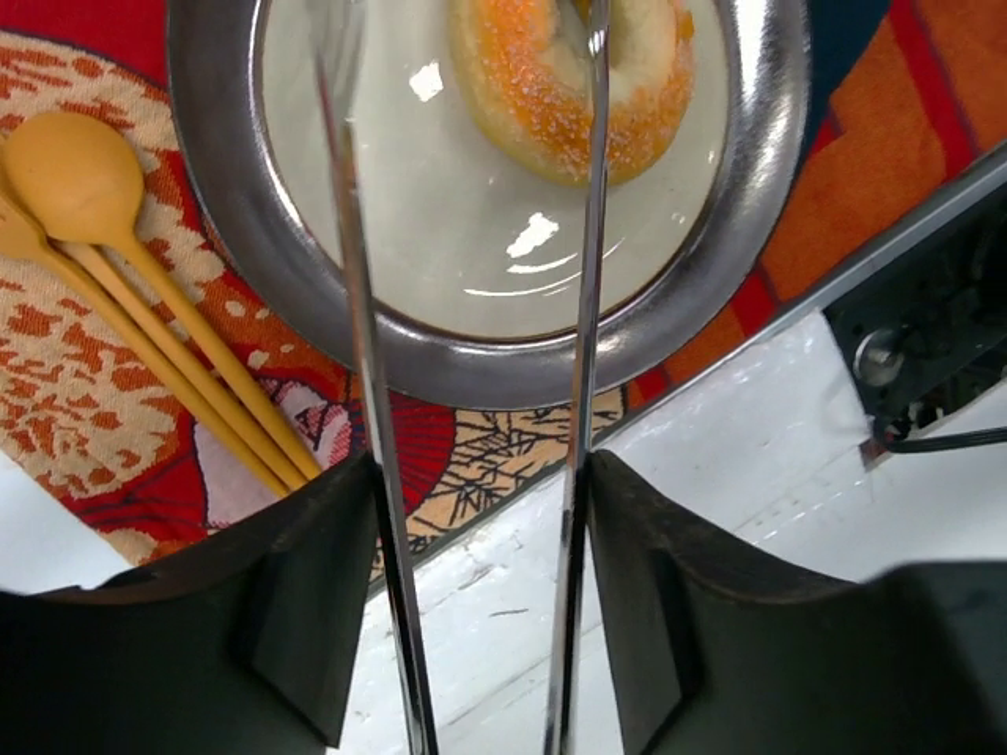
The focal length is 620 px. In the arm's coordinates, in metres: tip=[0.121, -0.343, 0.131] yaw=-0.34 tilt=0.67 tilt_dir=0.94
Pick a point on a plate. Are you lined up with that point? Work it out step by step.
Plate: at (472, 354)
Spot straight below the gripper: (441, 374)
Gap right in the picture ≈ 0.013 m
Gap up in the picture ≈ 0.007 m
Picture right, in the arm's axes = (cos(yaw), sin(yaw)) = (cos(-0.34), sin(-0.34)) = (0.943, -0.333)
Picture up, in the arm's axes = (-sin(yaw), cos(yaw)) = (0.333, 0.943)
Move = gap right × picture right + gap up × picture up = 0.013 × (0.943, -0.333) + 0.007 × (0.333, 0.943) = (0.015, 0.002) m
Target = tip + move = (0.121, -0.343) + (0.015, 0.002) = (0.136, -0.341) m
Length of the move = √(0.015² + 0.002²) = 0.015 m
Lined up (within 0.02 m)? 0.015 < 0.02, so yes
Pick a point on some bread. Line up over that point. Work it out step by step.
Bread: at (575, 79)
Spot straight below the gripper: (441, 374)
Gap right in the picture ≈ 0.045 m
Gap up in the picture ≈ 0.101 m
Picture right, in the arm's axes = (cos(yaw), sin(yaw)) = (cos(-0.34), sin(-0.34)) = (0.943, -0.333)
Picture up, in the arm's axes = (-sin(yaw), cos(yaw)) = (0.333, 0.943)
Move = gap right × picture right + gap up × picture up = 0.045 × (0.943, -0.333) + 0.101 × (0.333, 0.943) = (0.076, 0.080) m
Target = tip + move = (0.121, -0.343) + (0.076, 0.080) = (0.197, -0.263) m
Length of the move = √(0.076² + 0.080²) = 0.110 m
Lined up already (within 0.02 m)? 0.110 ≥ 0.02, so no
